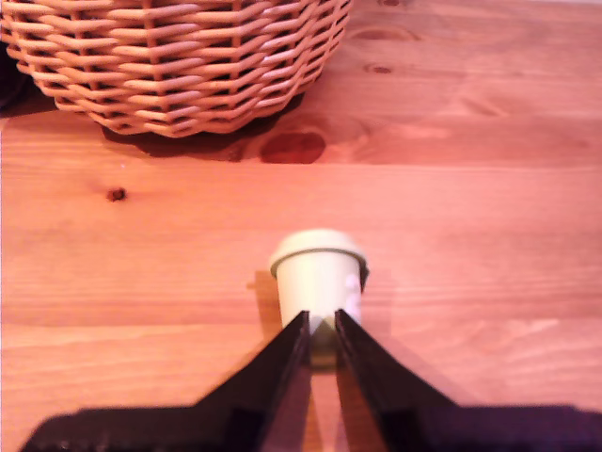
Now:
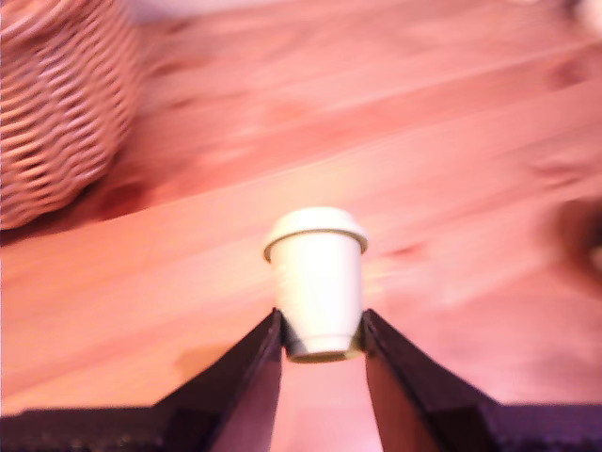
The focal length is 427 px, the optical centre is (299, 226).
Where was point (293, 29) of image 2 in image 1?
[526, 27]
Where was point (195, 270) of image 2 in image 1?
[361, 250]
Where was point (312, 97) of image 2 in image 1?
[546, 97]
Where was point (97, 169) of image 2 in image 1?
[280, 99]
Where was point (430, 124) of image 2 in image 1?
out of view
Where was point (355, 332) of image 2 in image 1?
moved
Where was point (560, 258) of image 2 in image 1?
out of view
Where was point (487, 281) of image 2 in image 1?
out of view
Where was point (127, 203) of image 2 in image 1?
[297, 152]
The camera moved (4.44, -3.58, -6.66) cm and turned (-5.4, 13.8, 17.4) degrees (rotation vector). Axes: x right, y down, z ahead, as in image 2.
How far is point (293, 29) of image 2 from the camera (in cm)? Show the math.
In image 1: (526, 27)
Lens distortion: small
Without the rotation = (526, 27) rotated by (5.4, -13.8, -17.4) degrees = (345, -50)
Parallax in y = -50 - 29 = -79 px
Pixels from centre = -50 - 226 = -276 px
Depth = (focal length · move down - pixels from centre · move ahead) / parallax = (427 · (-3.58) - (-276) · (-6.66)) / (-79) = (-1528.66 - 1838.16) / (-79) = -3366.82 / (-79) = 42.6 cm
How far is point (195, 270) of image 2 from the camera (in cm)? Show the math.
In image 1: (361, 250)
Lens distortion: small
Without the rotation = (361, 250) rotated by (5.4, -13.8, -17.4) degrees = (257, 206)
Parallax in y = 206 - 270 = -64 px
Pixels from centre = 206 - 226 = -20 px
Depth = (focal length · move down - pixels from centre · move ahead) / parallax = (427 · (-3.58) - (-20) · (-6.66)) / (-64) = (-1528.66 - 133.2) / (-64) = -1661.86 / (-64) = 26.0 cm
